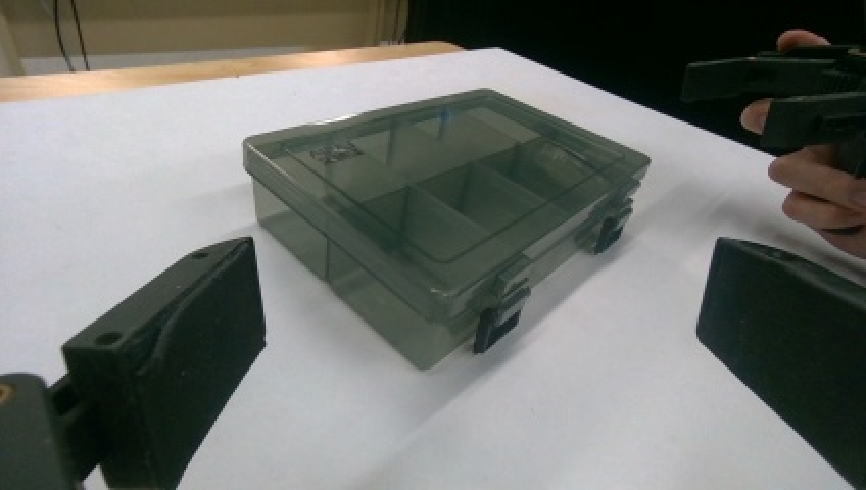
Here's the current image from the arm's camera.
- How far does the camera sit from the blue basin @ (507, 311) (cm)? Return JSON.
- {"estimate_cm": null}
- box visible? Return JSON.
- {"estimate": true}
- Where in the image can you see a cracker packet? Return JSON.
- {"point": null}
